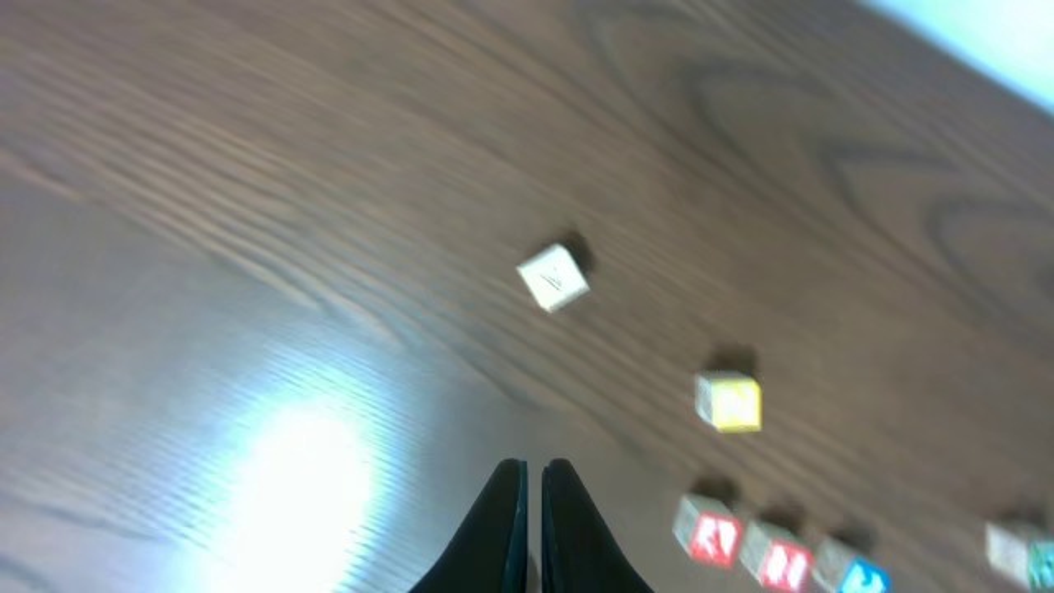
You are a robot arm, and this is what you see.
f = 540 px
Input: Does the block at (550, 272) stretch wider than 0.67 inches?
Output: yes
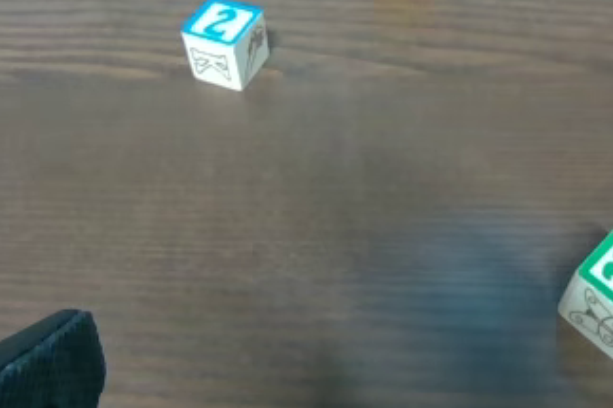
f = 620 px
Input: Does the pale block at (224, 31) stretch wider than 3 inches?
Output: no
